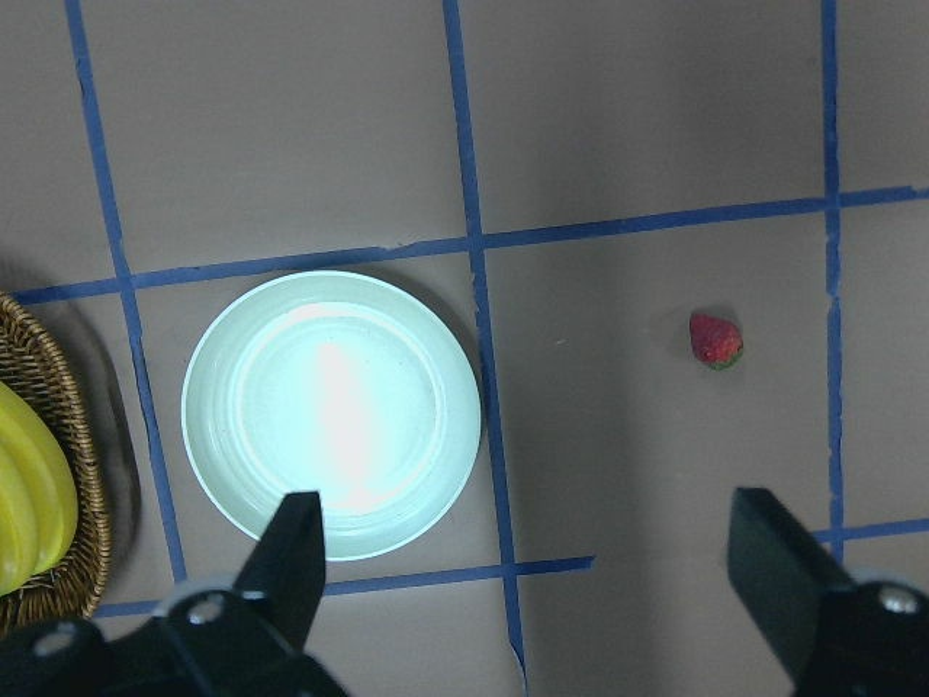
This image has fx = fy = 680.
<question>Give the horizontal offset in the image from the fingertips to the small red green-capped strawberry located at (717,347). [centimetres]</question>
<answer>13.7 cm right.</answer>
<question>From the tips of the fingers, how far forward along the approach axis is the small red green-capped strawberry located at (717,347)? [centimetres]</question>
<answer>28.2 cm.</answer>
